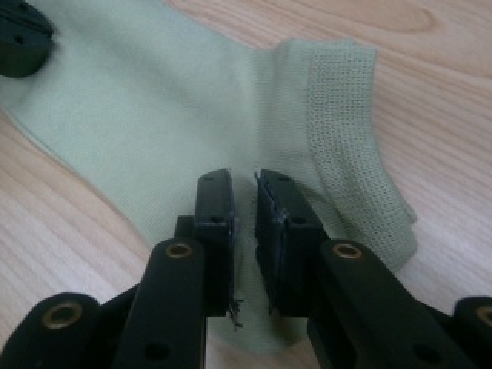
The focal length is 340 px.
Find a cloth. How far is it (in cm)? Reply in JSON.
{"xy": [154, 103], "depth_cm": 13.0}
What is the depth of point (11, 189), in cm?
13.1
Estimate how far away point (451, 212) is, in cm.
10.7
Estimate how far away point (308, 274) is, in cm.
7.4
